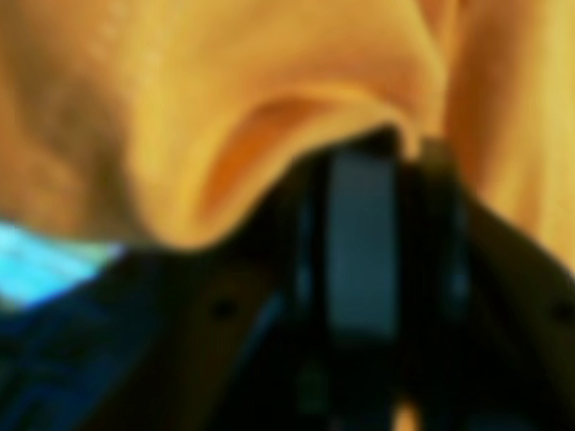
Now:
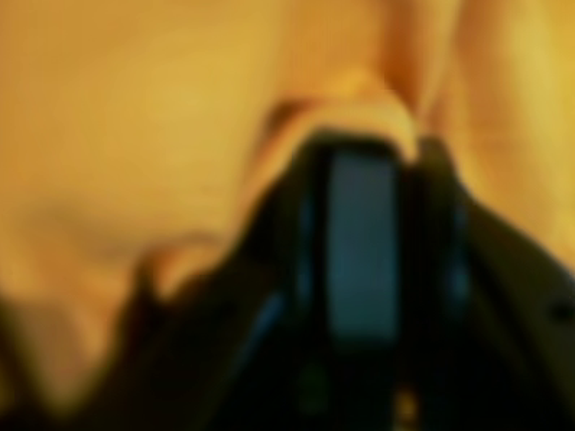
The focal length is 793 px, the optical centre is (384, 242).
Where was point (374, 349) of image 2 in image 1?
on the gripper
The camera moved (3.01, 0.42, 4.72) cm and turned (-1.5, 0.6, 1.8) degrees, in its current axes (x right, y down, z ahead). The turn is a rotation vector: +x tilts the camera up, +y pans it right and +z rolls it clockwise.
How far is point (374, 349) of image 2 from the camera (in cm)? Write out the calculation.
In image 1: it moves with the camera, so can't triangulate
Depth by eye ≈ 9.4 cm
